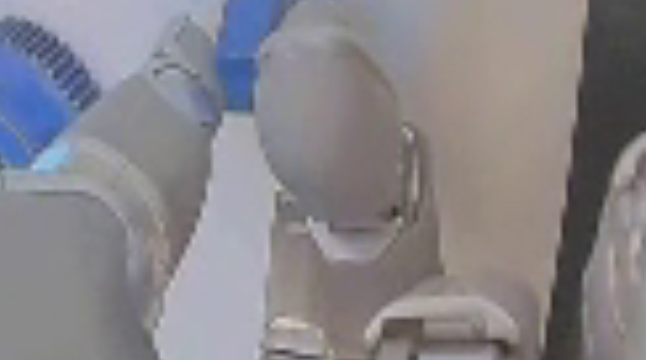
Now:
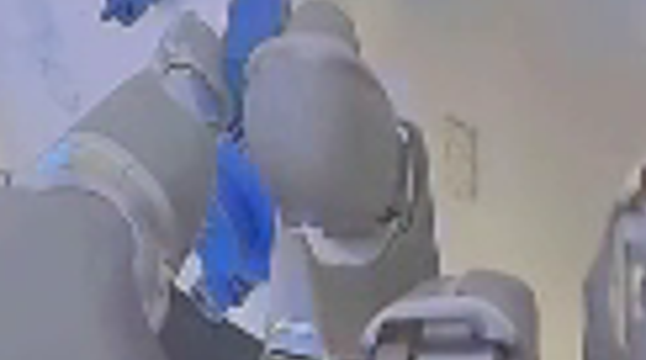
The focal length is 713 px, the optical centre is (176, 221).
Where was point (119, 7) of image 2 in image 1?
out of view
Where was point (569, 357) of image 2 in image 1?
hidden
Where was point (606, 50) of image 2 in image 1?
out of view
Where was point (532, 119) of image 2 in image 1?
out of view
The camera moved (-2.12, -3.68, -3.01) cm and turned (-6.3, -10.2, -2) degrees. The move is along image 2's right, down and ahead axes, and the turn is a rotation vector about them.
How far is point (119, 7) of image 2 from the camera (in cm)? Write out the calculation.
In image 1: out of view, so can't triangulate
Depth ≈ 20.9 cm
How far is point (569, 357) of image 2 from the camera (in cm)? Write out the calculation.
In image 1: hidden, so can't triangulate
Depth ≈ 16.7 cm
